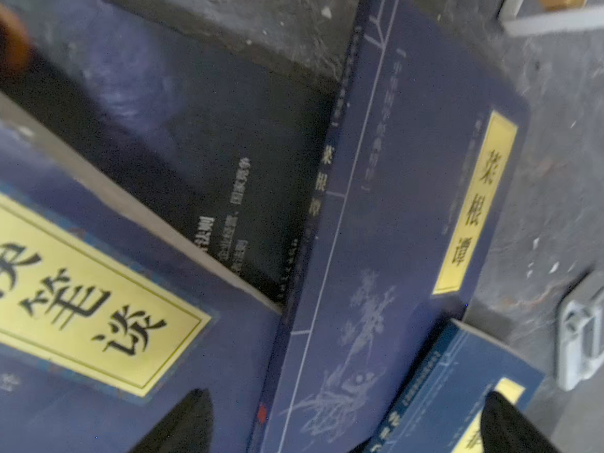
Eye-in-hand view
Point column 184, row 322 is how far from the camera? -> 0.115 m.
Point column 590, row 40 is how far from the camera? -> 0.212 m.
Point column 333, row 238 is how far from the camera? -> 0.127 m.
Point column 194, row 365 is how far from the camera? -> 0.123 m.
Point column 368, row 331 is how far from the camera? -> 0.156 m.
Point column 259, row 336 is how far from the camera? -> 0.129 m.
